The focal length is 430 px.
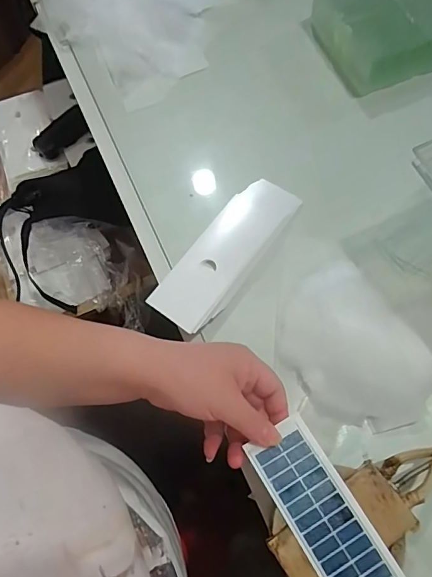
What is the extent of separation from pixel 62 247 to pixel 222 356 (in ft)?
1.547

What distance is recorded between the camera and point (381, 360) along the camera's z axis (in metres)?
0.382

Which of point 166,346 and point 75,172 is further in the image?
point 75,172

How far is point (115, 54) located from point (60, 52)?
0.080 metres

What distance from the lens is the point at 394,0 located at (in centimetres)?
49.2

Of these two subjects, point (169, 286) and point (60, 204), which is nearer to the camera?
point (169, 286)

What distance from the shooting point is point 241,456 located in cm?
33.7

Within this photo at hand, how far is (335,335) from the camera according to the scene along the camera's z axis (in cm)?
39.9

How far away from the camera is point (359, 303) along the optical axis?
412 millimetres

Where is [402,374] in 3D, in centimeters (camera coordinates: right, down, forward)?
(16.0, 7.5, 37.4)

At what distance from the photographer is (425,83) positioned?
51.6cm

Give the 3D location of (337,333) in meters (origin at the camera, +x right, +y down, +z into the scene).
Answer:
(0.112, 0.042, 0.399)

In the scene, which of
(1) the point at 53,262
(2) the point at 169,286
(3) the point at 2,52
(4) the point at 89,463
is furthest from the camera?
(3) the point at 2,52

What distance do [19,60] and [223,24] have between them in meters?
0.826

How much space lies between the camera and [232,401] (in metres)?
0.323

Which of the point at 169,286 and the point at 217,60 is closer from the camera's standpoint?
the point at 169,286

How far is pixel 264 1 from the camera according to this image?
1.928 feet

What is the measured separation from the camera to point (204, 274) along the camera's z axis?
411 mm

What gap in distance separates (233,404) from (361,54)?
0.407 m

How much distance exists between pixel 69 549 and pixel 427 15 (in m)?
0.594

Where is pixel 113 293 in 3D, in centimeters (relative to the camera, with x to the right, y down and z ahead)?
(-15.6, 0.8, 65.2)

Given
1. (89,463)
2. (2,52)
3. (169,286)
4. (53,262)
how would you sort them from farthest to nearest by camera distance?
1. (2,52)
2. (53,262)
3. (169,286)
4. (89,463)

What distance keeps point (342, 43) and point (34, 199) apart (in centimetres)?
50.8
